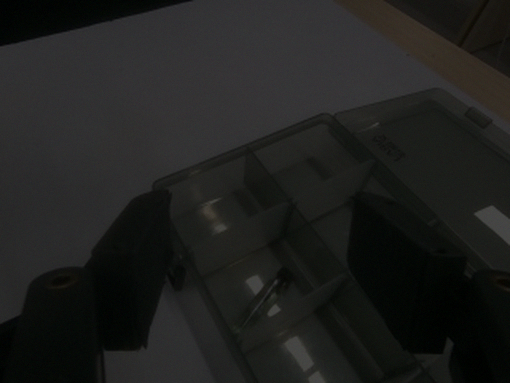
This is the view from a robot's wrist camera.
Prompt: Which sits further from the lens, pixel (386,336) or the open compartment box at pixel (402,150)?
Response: open compartment box at pixel (402,150)

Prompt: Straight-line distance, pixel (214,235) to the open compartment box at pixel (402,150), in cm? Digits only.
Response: 17

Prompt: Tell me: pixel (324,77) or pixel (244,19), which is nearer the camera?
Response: pixel (324,77)

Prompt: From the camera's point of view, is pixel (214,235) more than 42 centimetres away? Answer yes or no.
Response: no

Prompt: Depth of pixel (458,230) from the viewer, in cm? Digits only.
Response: 24

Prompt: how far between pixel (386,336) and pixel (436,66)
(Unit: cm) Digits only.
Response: 33

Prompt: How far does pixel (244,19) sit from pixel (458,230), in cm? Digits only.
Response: 30

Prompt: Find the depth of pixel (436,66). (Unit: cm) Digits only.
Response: 39

